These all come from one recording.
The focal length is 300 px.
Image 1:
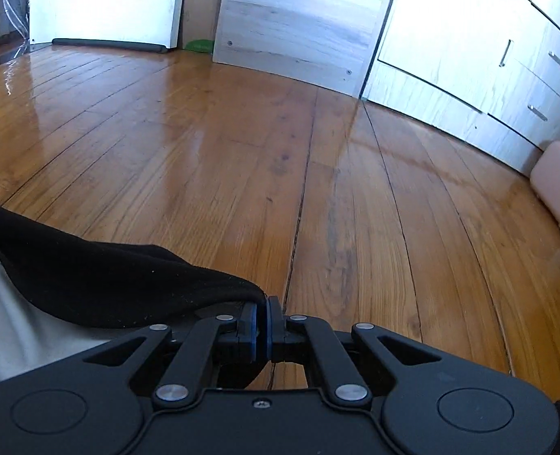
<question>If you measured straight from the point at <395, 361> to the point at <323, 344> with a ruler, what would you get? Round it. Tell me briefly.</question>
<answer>Best guess: 0.02 m.</answer>
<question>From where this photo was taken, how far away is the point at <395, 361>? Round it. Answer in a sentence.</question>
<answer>It's 0.07 m away.</answer>
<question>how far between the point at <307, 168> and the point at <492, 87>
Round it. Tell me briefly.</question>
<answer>Somewhere around 0.81 m.</answer>
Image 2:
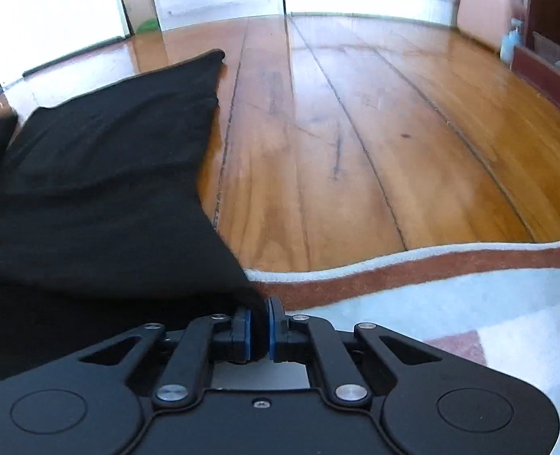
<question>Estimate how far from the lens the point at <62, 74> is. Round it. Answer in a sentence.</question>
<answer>The camera is 0.68 m from the point at <62, 74>.</answer>
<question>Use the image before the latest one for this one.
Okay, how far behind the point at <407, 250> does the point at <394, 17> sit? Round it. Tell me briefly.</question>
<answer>Roughly 0.33 m.</answer>
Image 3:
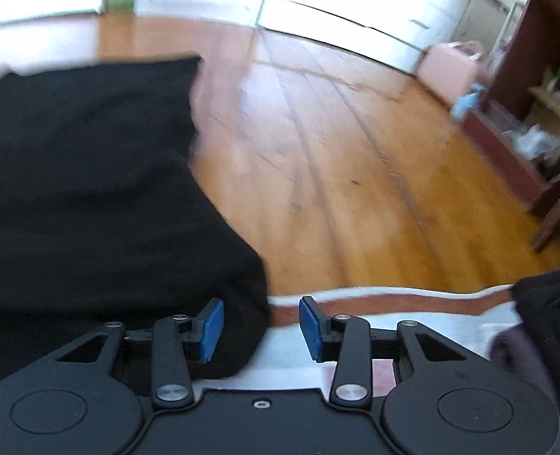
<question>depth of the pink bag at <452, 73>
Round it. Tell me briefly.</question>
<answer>Approximately 0.86 m.</answer>
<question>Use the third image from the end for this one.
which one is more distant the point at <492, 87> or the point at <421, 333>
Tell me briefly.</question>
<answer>Farther: the point at <492, 87></answer>
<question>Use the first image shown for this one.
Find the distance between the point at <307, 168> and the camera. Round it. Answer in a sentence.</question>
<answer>I'd estimate 0.43 m.</answer>
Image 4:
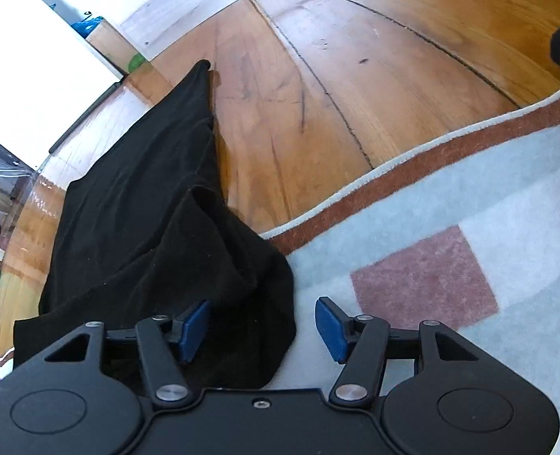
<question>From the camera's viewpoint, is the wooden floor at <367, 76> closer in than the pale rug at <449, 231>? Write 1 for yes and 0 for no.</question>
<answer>0</answer>
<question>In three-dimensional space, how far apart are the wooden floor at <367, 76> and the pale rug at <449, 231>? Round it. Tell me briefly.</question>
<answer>roughly 0.17 m</answer>
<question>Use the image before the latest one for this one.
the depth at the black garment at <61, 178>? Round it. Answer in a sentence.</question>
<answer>I'd estimate 0.21 m.</answer>
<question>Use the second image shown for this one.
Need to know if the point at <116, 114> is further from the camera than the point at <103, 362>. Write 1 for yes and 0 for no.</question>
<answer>1</answer>
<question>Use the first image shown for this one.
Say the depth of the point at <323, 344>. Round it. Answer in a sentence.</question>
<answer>It's about 0.08 m away.</answer>
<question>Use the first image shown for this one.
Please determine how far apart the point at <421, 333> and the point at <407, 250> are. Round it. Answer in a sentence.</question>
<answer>The distance is about 0.12 m.</answer>
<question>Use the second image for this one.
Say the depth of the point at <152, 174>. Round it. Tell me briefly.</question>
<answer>Depth: 0.23 m.</answer>
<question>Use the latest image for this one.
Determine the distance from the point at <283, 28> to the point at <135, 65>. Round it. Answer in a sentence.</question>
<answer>My estimate is 0.86 m.</answer>
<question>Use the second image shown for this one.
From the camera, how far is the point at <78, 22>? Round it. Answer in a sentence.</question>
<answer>The camera is 0.81 m from the point at <78, 22>.</answer>
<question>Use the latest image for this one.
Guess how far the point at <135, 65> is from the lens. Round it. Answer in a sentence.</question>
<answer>The camera is 0.97 m from the point at <135, 65>.</answer>
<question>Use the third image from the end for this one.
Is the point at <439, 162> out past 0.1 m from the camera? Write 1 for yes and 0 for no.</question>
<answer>1</answer>
